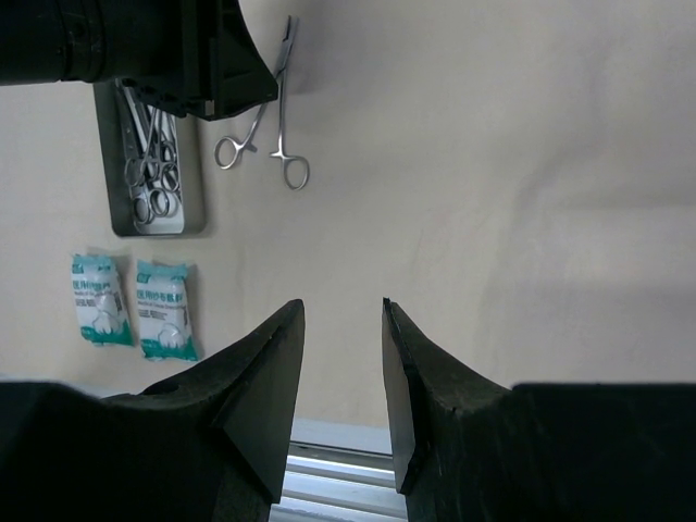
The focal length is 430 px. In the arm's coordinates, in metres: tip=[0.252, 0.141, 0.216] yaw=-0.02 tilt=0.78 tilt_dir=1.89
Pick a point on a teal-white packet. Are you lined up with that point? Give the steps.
Teal-white packet: pixel (163, 301)
Spot straight below the gripper: (434, 246)
Gap right in the image: about -0.250 m
Gap up in the image: about -0.060 m
Image right, in the arm's axes = (cos(yaw), sin(yaw)) = (cos(-0.02), sin(-0.02)) = (1.000, -0.020)
Image up, in the arm's axes = (-sin(yaw), cos(yaw)) = (0.020, 1.000)
Move = gap right * image right + gap up * image up = -0.250 * (1.000, -0.020) + (-0.060) * (0.020, 1.000) = (-0.251, -0.055) m
New position = tip + move = (0.252, 0.141) + (-0.251, -0.055) = (0.001, 0.086) m
Length of the move = sqrt((-0.251)^2 + (-0.055)^2) = 0.257 m
Lined up (within 0.02 m)? 0.257 >= 0.02, so no
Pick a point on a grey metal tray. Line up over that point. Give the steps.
Grey metal tray: pixel (187, 222)
Spot straight below the gripper: (434, 246)
Gap right in the image: about -0.216 m
Gap up in the image: about 0.016 m
Image right, in the arm's axes = (cos(yaw), sin(yaw)) = (cos(-0.02), sin(-0.02)) = (1.000, -0.020)
Image up, in the arm's axes = (-sin(yaw), cos(yaw)) = (0.020, 1.000)
Move = gap right * image right + gap up * image up = -0.216 * (1.000, -0.020) + 0.016 * (0.020, 1.000) = (-0.216, 0.020) m
New position = tip + move = (0.252, 0.141) + (-0.216, 0.020) = (0.036, 0.161) m
Length of the move = sqrt((-0.216)^2 + 0.020^2) = 0.217 m
Lined up already (within 0.02 m)? 0.217 >= 0.02, so no
